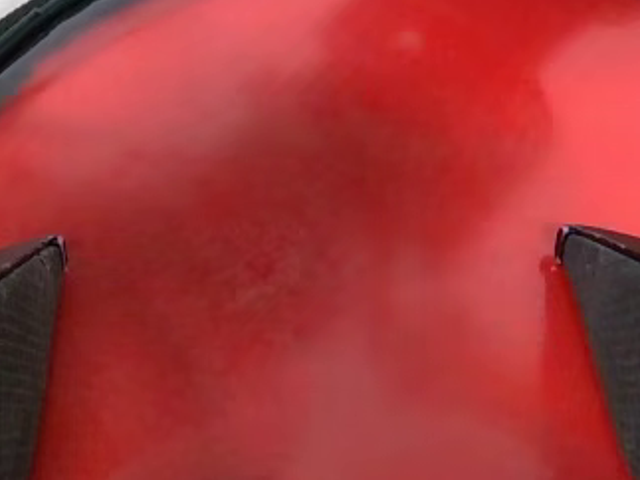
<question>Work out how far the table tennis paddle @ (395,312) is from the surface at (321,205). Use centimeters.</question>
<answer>About 1.9cm.</answer>
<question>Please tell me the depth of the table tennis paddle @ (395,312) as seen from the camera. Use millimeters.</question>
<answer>About 106mm.</answer>
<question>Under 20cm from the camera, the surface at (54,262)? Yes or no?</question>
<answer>Yes.</answer>
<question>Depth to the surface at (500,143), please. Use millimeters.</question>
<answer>About 121mm.</answer>
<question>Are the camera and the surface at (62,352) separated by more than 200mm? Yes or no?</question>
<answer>No.</answer>
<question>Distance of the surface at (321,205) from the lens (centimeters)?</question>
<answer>About 11.3cm.</answer>
